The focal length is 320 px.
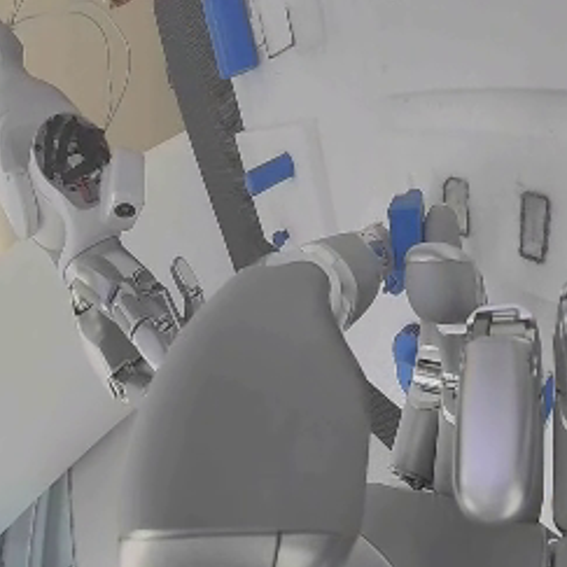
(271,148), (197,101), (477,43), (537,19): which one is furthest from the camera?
(197,101)

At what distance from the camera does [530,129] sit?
78mm

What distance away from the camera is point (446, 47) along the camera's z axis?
0.091 metres

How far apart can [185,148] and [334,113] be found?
161.7 cm

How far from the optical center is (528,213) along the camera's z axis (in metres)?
0.085

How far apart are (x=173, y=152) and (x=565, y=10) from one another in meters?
1.749

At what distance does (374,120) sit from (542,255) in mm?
94

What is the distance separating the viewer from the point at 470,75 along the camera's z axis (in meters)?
0.088

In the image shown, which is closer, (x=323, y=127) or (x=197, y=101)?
(x=323, y=127)

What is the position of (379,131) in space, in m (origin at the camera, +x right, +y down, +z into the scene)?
(0.044, -0.060, 0.144)

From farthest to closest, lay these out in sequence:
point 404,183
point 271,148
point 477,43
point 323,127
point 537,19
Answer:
point 271,148 > point 323,127 > point 404,183 > point 477,43 > point 537,19

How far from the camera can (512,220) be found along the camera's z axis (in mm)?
93

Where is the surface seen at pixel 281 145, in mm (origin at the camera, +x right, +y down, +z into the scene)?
(-4, -80, 227)

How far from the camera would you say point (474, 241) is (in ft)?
0.369

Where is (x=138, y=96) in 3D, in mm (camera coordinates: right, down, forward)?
(-738, -710, 1430)

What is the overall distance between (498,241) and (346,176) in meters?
0.099

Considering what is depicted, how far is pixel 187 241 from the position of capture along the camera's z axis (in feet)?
5.382

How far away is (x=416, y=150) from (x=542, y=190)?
57 mm

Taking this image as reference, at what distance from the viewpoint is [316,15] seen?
0.498ft

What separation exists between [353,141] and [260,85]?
4.53 inches

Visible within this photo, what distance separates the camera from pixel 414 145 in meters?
0.124

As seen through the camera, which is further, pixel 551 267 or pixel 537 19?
pixel 551 267

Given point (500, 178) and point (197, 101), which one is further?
point (197, 101)
